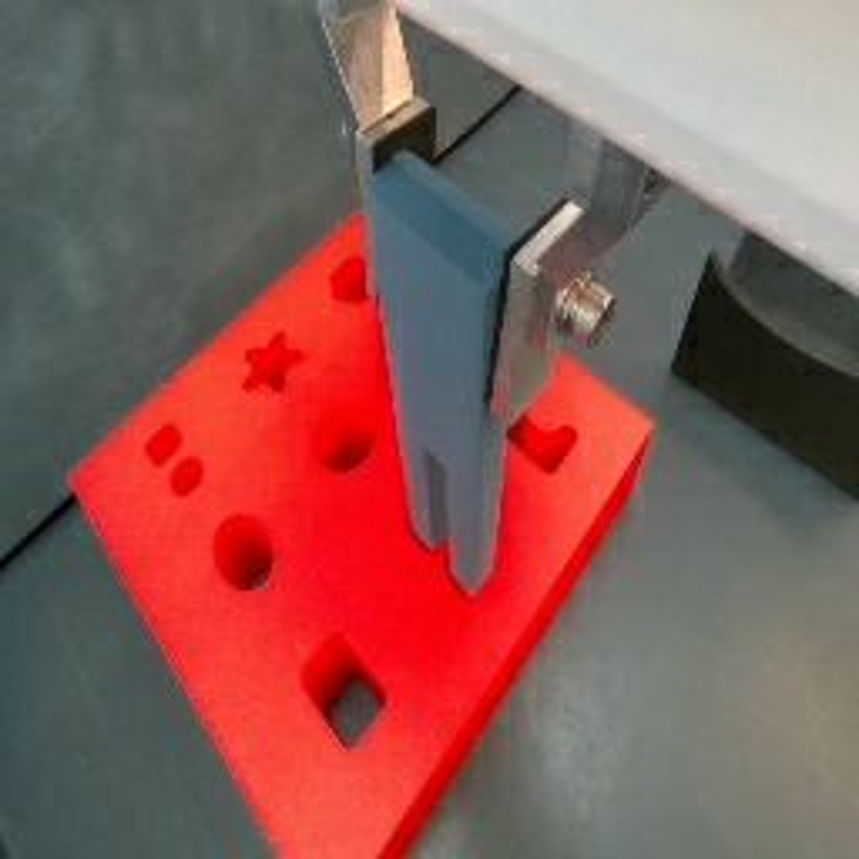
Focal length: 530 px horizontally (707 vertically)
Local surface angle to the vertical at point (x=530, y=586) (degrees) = 88
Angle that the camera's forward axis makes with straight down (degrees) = 37
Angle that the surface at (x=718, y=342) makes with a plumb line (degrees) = 0
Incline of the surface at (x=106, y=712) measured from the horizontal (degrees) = 0
